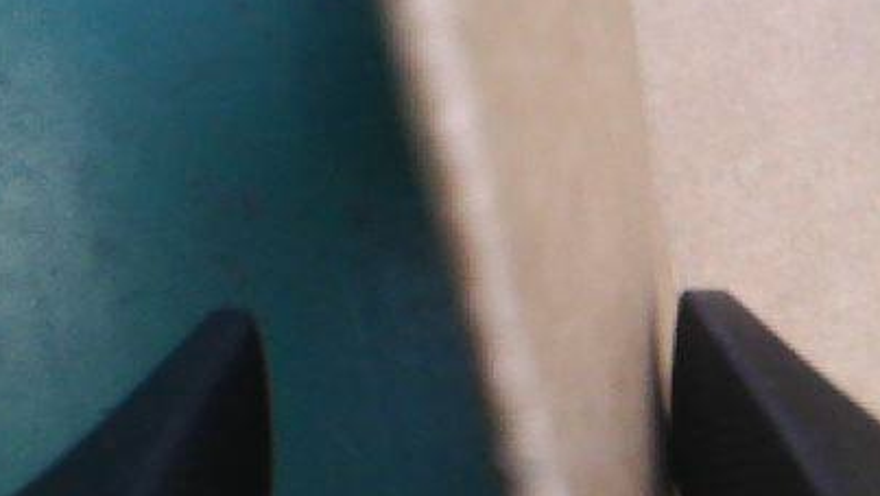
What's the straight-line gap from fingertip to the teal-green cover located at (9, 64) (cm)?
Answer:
10.3
